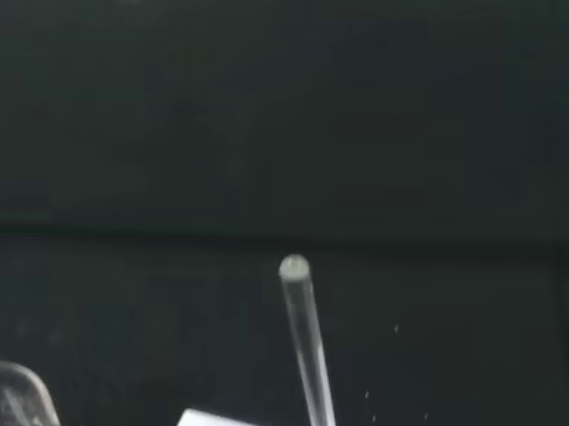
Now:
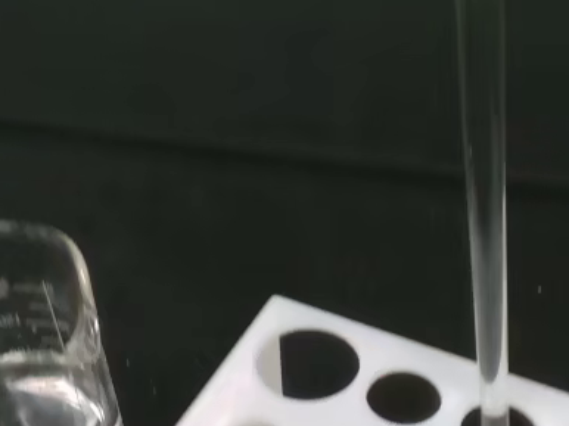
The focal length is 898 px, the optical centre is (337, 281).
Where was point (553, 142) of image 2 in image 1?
[408, 195]
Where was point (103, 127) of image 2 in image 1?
[37, 213]
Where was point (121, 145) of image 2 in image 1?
[54, 229]
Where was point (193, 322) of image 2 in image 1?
[130, 387]
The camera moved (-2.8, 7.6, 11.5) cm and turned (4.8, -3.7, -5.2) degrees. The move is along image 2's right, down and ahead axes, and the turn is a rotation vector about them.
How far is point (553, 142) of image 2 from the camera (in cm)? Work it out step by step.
Same point in image 1: (408, 195)
Lens distortion: small
Without the rotation = (408, 195) rotated by (-4.8, 3.7, 5.2) degrees = (470, 279)
Shift in y = 279 − 142 = 137 px
Pixels from centre = 279 − 281 = -2 px
Depth = (focal length × move down − pixels from centre × move ahead) / shift = (898 × 7.6 − (-2) × 11.5) / 137 = (6824.8 − (-23)) / 137 = 6847.8 / 137 = 50.0 cm
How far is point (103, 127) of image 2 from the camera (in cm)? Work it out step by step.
Same point in image 1: (37, 213)
Lens distortion: small
Without the rotation = (37, 213) rotated by (-4.8, 3.7, 5.2) degrees = (105, 265)
Shift in y = 265 − 127 = 138 px
Pixels from centre = 265 − 281 = -16 px
Depth = (focal length × move down − pixels from centre × move ahead) / shift = (898 × 7.6 − (-16) × 11.5) / 138 = (6824.8 − (-184)) / 138 = 7008.8 / 138 = 50.8 cm
